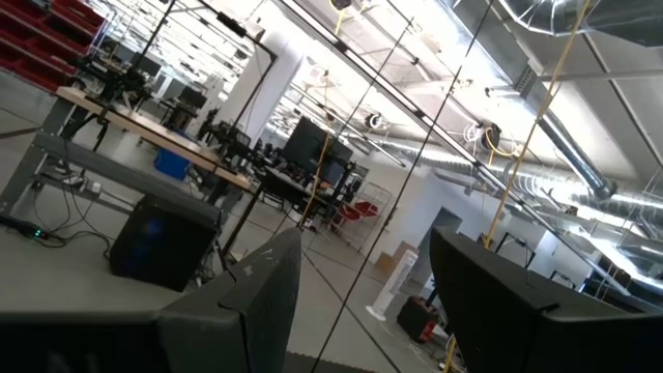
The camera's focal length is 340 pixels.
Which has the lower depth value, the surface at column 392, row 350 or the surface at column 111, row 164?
surface at column 111, row 164
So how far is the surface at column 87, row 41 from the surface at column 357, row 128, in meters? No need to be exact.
3.5
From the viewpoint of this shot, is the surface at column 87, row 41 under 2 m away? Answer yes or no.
no
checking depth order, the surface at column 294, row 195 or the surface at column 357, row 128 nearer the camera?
surface at column 294, row 195
